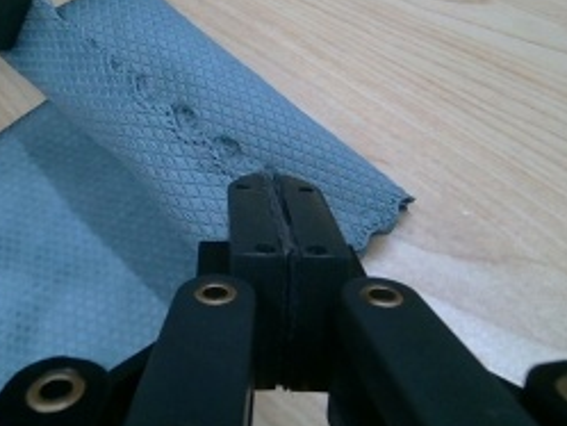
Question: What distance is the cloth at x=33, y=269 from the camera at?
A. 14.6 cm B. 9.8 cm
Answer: A

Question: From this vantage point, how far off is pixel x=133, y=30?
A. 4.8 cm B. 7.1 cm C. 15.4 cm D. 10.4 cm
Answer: C

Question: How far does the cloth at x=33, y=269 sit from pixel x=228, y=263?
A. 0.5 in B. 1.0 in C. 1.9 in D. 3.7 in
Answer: D

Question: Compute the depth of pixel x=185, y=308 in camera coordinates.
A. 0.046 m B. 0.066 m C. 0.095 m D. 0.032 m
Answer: B

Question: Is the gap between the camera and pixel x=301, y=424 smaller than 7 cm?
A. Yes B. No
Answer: B

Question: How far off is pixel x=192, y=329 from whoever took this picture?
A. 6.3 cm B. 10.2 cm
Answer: A

